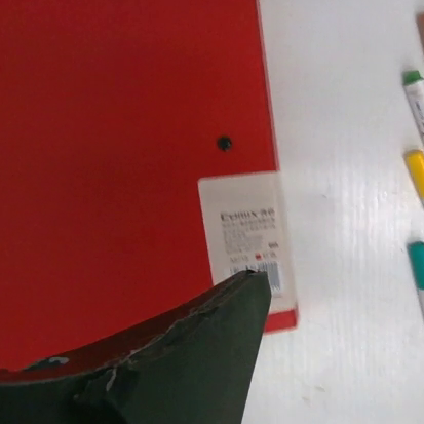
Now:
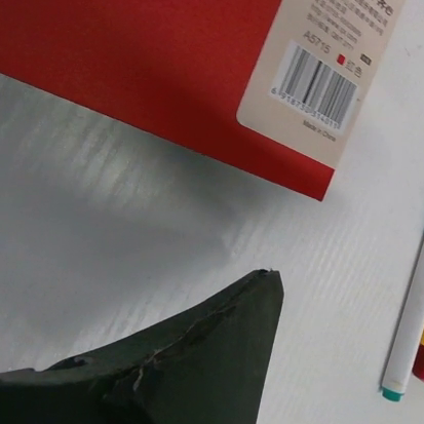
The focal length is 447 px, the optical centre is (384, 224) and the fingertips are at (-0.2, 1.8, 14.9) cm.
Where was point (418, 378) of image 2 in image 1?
out of view
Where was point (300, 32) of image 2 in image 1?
[227, 263]
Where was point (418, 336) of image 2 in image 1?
out of view
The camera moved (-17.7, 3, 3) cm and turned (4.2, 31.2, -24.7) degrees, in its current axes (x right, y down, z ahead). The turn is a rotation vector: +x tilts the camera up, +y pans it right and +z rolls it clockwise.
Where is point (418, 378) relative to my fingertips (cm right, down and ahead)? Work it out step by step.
Same point in image 1: out of view, so can't triangulate
Estimated depth ≈ 25.1 cm
Right of the camera = (x - centre x) · depth / focal length = (418 - 384) · 25.1 / 447 = 1.9 cm
Down from the camera = (y - centre y) · depth / focal length = (378 - 224) · 25.1 / 447 = 8.6 cm
From the fingertips = (right, down, depth) - fingertips = (1.9, 8.6, 25.1) - (-0.2, 1.8, 14.9) = (2.1, 6.8, 10.2) cm
If I closed now, would that point be between the fingertips? no
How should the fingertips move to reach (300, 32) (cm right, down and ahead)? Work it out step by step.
Same point in image 1: (227, 263)
Lens distortion: small
With the camera's turn undone = (227, 263) rotated by (-4.2, -31.2, 24.7) degrees = (-164, 149)
Disparity in x = -164 - 300 = -464 px
Pixels from centre = -164 - 384 = -548 px
Depth = (focal length · move right - pixels from centre · move ahead) / disparity = (447 · (-17.7) - (-548) · 3) / (-464) = (-7911.9 - (-1644)) / (-464) = -6267.9 / (-464) = 13.5 cm
Right of the camera = (x - centre x) · depth / focal length = (300 - 384) · 13.5 / 447 = -2.5 cm
Down from the camera = (y - centre y) · depth / focal length = (32 - 224) · 13.5 / 447 = -5.8 cm
From the fingertips = (right, down, depth) - fingertips = (-2.5, -5.8, 13.5) - (-0.2, 1.8, 14.9) = (-2.3, -7.6, -1.4) cm
If I closed now, would that point be between the fingertips? no
